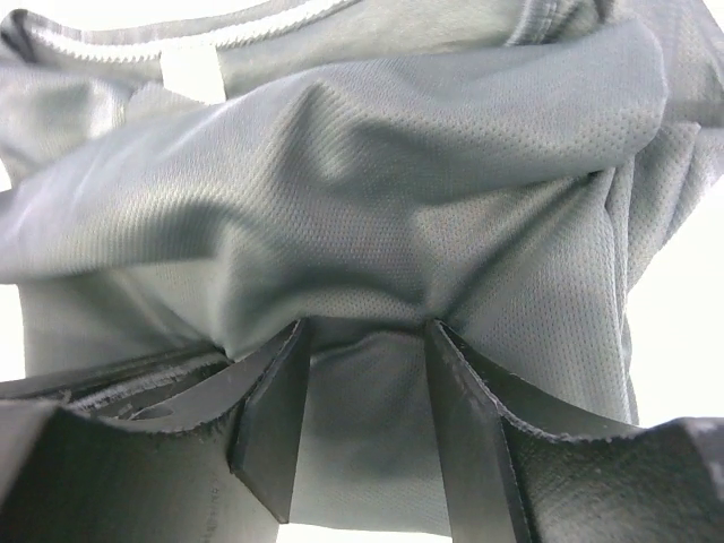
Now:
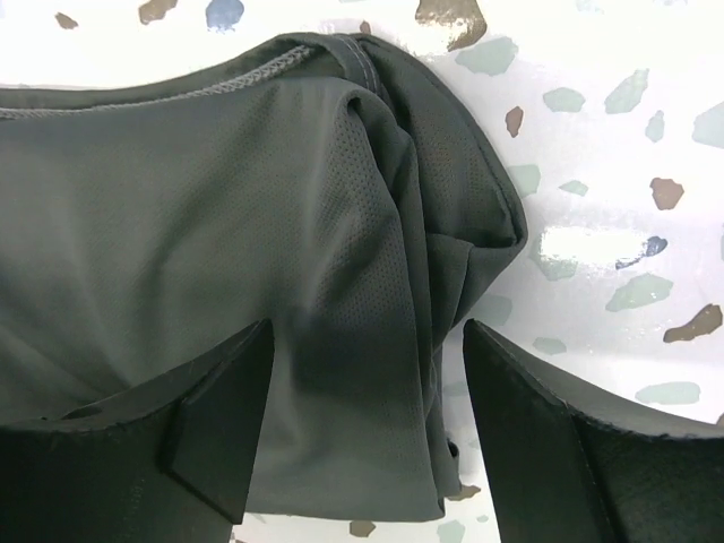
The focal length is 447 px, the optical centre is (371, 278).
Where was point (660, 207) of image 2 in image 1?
out of view
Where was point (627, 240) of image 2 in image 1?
out of view
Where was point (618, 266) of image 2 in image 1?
out of view
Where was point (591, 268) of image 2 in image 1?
out of view
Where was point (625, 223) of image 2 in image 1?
out of view
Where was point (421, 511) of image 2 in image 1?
out of view
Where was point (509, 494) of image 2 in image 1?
on the gripper
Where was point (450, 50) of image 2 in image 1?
out of view
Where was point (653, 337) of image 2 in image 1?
out of view
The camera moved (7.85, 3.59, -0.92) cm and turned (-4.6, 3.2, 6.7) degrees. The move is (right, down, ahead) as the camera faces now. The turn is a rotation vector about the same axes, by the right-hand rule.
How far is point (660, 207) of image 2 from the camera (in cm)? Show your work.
Same point in image 1: out of view, so can't triangulate
Estimated depth ≈ 13.7 cm
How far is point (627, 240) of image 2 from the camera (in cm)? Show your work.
Same point in image 1: out of view, so can't triangulate
Estimated depth ≈ 14.3 cm
